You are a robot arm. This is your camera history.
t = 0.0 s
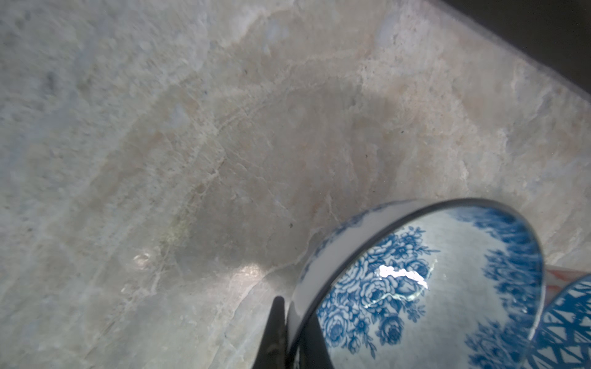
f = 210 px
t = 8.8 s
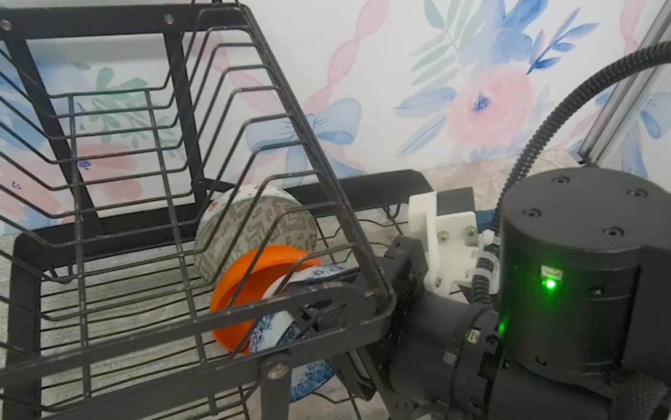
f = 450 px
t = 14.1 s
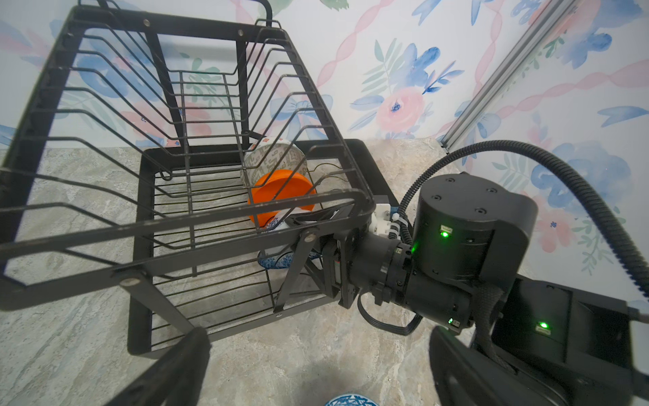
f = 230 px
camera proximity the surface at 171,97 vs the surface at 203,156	The surface at 171,97
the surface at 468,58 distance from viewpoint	53 centimetres
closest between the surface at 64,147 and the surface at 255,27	The surface at 255,27
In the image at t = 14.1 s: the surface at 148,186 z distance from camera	36 centimetres
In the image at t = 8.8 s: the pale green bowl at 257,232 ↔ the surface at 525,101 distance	46 centimetres
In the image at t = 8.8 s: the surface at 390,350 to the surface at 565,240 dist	12 centimetres
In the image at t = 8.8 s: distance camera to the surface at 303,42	50 centimetres
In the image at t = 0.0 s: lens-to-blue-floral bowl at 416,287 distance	12 centimetres
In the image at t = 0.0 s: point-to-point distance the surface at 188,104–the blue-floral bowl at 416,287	16 centimetres
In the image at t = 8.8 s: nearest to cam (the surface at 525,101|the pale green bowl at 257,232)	The pale green bowl at 257,232
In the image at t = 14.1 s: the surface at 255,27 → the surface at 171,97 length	15 centimetres
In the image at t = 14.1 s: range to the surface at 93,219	35 centimetres
